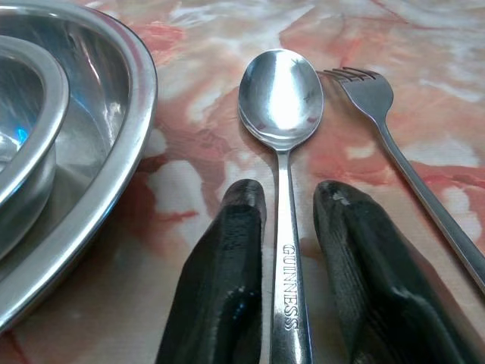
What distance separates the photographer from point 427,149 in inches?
5.62

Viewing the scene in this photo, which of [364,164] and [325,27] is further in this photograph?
[325,27]

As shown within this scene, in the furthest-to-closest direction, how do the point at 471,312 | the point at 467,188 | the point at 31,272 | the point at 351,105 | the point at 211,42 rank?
the point at 211,42
the point at 351,105
the point at 467,188
the point at 471,312
the point at 31,272

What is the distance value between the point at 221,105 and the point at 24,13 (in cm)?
9.1

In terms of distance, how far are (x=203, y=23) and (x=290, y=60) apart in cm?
10.8

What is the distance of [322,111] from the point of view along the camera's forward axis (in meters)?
0.149

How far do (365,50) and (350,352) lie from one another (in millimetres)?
192

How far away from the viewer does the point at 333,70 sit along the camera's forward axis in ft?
0.595

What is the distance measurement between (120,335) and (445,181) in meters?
0.137

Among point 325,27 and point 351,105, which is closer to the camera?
point 351,105

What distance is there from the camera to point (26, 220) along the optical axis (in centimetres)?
9.4

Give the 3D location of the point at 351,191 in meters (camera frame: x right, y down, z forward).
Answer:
(0.030, 0.004, 0.085)

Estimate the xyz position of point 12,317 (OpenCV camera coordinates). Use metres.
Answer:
(-0.046, 0.028, 0.061)

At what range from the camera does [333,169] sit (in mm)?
132

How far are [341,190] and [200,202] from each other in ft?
0.187

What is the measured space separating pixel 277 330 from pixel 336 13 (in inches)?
9.46

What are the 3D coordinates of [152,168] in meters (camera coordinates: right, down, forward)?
(-0.039, -0.004, 0.134)

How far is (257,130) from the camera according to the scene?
0.143 m

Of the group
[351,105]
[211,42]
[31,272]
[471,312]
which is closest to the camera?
[31,272]

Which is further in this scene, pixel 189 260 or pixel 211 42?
pixel 211 42

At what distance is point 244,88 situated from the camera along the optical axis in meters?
0.154

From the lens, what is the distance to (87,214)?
0.072m

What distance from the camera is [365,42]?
0.212 meters
